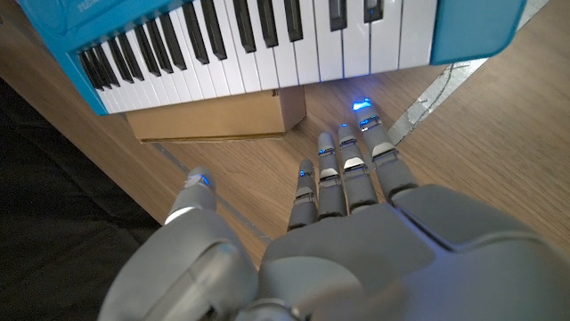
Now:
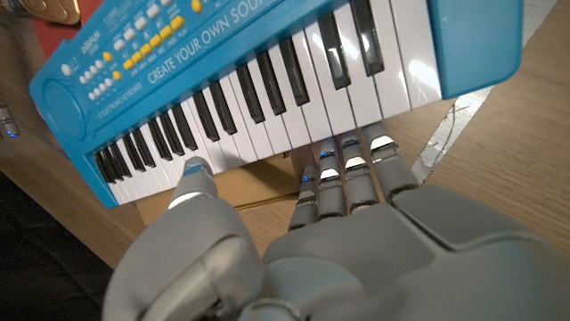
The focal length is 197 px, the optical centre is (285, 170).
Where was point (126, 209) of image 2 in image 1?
[118, 121]
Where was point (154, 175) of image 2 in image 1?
[143, 89]
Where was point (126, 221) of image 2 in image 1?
[119, 134]
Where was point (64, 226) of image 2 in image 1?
[58, 129]
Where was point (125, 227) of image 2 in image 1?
[118, 140]
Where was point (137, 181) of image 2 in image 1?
[126, 92]
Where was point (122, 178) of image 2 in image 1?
[110, 86]
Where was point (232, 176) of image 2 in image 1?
[220, 100]
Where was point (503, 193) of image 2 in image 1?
[471, 160]
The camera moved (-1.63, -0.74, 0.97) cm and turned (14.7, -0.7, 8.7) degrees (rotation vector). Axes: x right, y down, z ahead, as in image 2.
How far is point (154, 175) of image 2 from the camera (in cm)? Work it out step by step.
In image 1: (143, 89)
Lens distortion: small, but non-square pixels can throw off triangulation
Estimated depth ≈ 22.1 cm
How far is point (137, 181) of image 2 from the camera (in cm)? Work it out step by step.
In image 1: (126, 92)
Lens distortion: small, but non-square pixels can throw off triangulation
Estimated depth ≈ 23.6 cm
